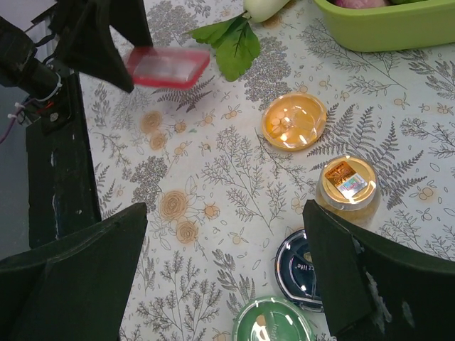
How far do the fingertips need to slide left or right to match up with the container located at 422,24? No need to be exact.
Approximately 194mm right.
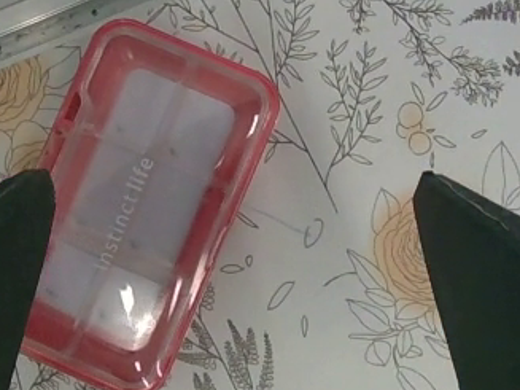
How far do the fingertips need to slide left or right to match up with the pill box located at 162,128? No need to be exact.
Approximately 27mm left.
